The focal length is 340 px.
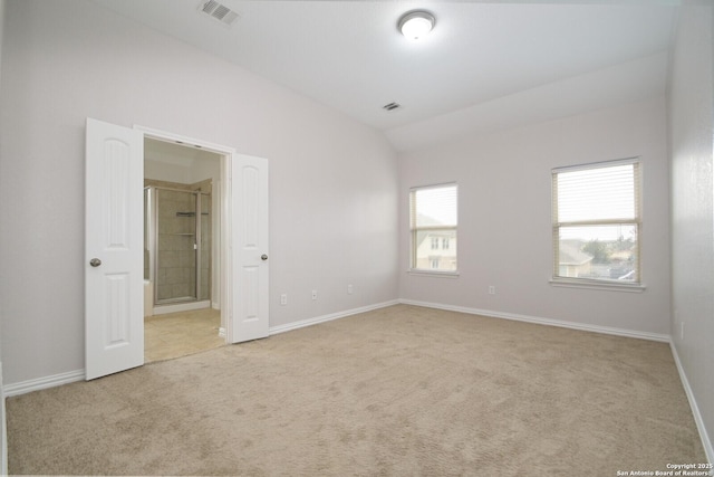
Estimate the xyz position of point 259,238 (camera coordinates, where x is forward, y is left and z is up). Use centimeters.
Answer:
(372, 108, 0)

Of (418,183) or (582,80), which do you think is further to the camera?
(418,183)

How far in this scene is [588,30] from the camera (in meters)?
2.91

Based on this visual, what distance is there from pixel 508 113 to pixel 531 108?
28cm

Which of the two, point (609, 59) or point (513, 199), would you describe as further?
point (513, 199)

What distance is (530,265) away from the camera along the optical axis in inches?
178

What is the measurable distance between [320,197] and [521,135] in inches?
113

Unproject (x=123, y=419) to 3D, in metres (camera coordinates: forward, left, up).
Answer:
(2.00, 1.39, -1.07)

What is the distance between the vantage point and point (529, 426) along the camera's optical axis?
193cm

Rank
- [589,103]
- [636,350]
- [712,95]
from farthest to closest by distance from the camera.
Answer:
[589,103] > [636,350] > [712,95]

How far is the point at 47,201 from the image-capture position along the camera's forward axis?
246 cm

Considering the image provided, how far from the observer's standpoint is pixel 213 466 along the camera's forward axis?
5.21 ft

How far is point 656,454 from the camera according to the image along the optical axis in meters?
1.69

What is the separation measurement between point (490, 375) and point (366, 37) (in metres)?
3.10

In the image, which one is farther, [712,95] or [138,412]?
[138,412]

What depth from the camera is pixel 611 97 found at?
382 cm

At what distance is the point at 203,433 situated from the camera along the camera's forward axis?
6.09 feet

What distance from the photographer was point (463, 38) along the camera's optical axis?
305 cm

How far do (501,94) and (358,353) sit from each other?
11.5ft

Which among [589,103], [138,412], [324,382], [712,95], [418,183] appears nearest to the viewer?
[712,95]

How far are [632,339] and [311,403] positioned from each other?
3.63 m

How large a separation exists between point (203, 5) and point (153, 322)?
3759mm

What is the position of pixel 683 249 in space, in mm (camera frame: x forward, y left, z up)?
(2492, -2411, -82)
